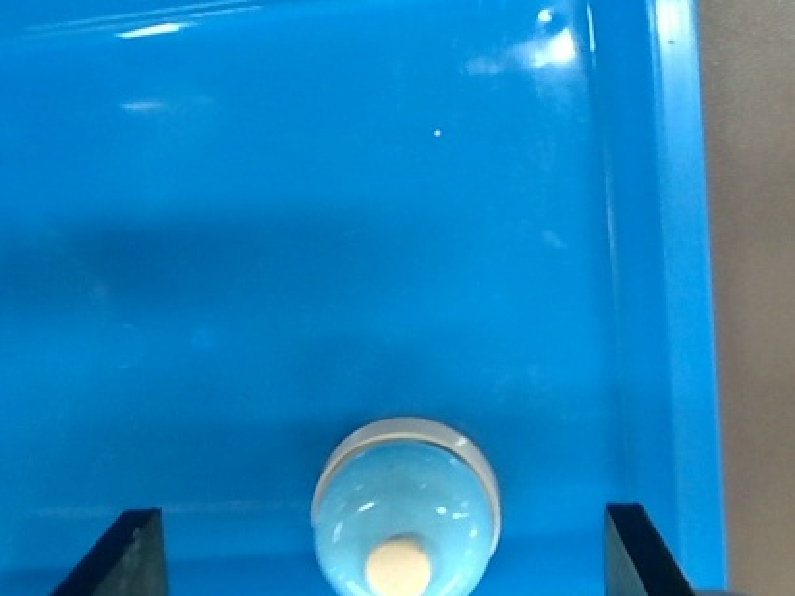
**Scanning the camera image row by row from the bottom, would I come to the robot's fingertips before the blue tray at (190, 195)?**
Yes

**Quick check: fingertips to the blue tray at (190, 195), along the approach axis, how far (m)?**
0.096 meters

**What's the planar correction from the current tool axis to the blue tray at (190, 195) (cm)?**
Left: 7.0 centimeters, up: 6.7 centimeters

